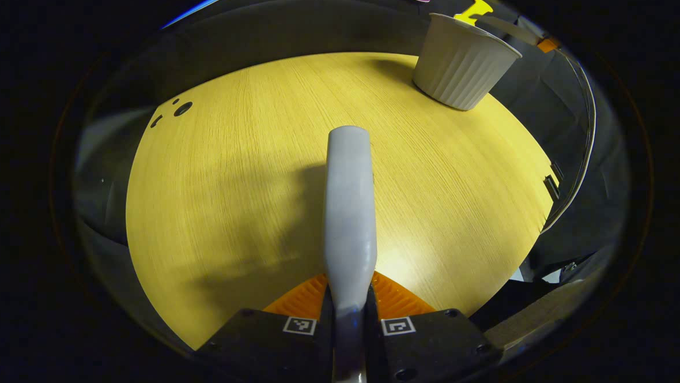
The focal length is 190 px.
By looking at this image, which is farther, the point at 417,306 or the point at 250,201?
the point at 250,201

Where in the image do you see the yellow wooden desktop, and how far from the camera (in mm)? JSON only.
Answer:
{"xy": [230, 168], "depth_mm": 204}

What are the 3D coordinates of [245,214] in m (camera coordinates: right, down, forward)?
(-0.105, 0.030, 0.185)

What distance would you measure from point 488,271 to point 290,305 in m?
0.258

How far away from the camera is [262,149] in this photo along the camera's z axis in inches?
8.56

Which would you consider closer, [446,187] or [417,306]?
[417,306]

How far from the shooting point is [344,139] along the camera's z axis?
129 mm

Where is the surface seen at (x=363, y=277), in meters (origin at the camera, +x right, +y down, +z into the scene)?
(0.013, 0.056, 0.095)

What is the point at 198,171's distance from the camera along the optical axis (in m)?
0.199

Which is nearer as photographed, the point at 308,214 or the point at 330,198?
the point at 330,198

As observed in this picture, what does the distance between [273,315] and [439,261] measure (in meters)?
0.189

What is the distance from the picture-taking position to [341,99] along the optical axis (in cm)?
26.6

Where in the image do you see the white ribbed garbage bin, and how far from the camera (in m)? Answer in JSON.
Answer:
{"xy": [463, 64], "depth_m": 0.192}

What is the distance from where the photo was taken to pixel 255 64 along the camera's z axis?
12.54 inches

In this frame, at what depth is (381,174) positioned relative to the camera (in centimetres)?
21.8

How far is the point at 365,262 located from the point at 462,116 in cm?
37.6

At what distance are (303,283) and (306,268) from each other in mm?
63

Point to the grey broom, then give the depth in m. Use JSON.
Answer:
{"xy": [350, 209], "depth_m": 0.108}

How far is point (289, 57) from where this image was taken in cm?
33.6

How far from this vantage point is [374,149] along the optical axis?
0.760 ft
